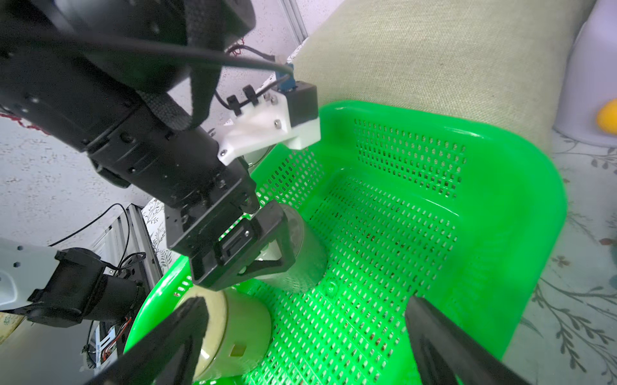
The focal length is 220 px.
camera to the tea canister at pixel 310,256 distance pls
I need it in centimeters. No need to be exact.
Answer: 24
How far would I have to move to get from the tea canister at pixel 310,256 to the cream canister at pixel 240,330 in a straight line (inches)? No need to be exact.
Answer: 4
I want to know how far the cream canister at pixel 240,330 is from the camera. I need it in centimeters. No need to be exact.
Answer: 22
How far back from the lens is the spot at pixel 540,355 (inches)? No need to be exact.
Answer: 7
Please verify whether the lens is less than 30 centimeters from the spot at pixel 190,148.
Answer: yes
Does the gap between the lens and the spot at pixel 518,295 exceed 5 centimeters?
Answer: yes
